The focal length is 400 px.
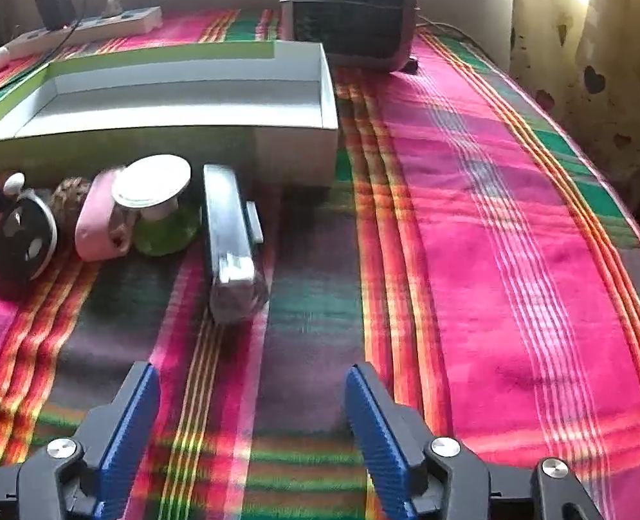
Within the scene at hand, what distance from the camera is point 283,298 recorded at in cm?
15.3

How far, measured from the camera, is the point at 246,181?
196 millimetres

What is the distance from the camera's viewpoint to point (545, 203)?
218mm

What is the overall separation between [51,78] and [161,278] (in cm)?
26.4

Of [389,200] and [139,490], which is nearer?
[139,490]

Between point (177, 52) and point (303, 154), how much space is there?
0.572ft

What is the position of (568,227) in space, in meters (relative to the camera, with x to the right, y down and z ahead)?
(0.153, -0.020, 0.205)

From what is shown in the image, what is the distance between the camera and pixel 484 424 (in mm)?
123

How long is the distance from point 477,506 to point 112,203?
6.42 inches

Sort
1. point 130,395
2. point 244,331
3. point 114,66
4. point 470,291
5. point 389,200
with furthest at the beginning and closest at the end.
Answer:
1. point 114,66
2. point 389,200
3. point 470,291
4. point 244,331
5. point 130,395

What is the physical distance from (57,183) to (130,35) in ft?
1.170

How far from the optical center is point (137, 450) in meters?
0.084

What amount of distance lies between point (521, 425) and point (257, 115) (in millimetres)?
233

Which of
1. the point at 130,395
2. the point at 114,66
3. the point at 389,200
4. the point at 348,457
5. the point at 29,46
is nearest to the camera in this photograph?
the point at 130,395

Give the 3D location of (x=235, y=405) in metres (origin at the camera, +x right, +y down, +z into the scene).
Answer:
(-0.026, 0.048, 0.121)

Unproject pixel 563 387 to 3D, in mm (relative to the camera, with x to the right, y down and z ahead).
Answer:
(102, 50, 134)

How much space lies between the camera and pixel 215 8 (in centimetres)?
53.2

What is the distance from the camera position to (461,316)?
0.154 meters

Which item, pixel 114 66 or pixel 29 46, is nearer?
pixel 114 66

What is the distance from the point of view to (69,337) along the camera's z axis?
12.8 cm

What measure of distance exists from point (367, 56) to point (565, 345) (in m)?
0.274

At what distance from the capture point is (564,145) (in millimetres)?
287
